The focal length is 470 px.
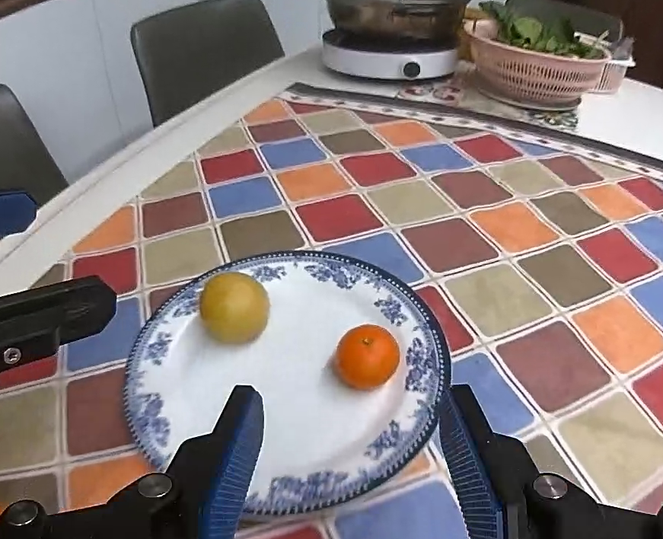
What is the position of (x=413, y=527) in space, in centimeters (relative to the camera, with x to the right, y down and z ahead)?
(4.3, 14.0, 22.4)

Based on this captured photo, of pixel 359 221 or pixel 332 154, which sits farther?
pixel 332 154

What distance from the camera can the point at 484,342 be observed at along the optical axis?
0.32 m

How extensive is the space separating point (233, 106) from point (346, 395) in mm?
546

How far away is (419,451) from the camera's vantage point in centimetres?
24.6

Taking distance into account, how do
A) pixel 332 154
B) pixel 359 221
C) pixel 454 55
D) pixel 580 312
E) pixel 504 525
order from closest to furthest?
pixel 504 525 → pixel 580 312 → pixel 359 221 → pixel 332 154 → pixel 454 55

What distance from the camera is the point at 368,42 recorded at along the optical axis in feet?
2.37

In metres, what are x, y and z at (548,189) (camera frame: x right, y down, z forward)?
(0.239, -0.089, 0.476)

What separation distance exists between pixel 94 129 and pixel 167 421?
3.404 feet

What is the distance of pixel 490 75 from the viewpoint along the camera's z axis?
649mm

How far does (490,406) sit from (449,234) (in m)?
0.18

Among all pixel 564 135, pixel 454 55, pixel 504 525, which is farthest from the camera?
pixel 454 55

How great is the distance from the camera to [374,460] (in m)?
0.25

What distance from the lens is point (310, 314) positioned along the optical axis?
34.5 centimetres

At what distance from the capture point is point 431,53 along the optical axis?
689 mm

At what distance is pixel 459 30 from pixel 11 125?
2.757 feet

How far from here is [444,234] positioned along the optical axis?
41.9cm

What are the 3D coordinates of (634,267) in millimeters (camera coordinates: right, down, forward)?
(284, -2, 376)

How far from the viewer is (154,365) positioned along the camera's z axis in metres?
0.30

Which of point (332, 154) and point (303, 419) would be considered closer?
point (303, 419)

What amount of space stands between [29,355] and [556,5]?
137.1 cm

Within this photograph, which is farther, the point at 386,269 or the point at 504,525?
the point at 386,269

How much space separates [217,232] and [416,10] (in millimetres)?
463
